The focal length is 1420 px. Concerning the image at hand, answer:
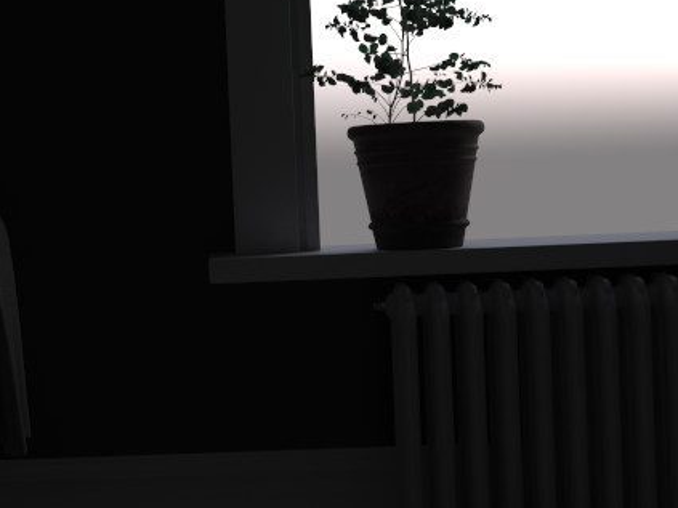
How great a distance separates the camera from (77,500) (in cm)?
411

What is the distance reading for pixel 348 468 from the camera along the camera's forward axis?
4173 millimetres

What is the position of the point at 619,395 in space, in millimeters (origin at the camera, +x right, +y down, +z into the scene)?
(727, 370, 3866)

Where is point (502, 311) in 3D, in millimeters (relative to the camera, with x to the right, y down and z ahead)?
(423, 151, 3826)

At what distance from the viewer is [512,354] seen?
382 cm

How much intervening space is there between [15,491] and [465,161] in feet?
5.28

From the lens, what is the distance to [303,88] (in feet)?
13.2

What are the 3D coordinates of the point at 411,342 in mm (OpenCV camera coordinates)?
(185, 231, 3795)

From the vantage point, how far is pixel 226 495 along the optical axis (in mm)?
4151

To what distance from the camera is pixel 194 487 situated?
414 centimetres

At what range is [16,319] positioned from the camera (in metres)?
3.12

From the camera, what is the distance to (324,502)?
13.7 feet

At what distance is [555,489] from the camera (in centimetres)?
387
